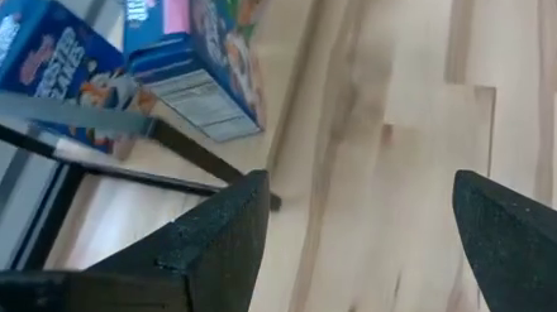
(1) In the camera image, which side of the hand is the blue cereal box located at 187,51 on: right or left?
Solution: left
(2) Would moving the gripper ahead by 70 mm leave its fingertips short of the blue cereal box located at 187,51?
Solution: Yep.
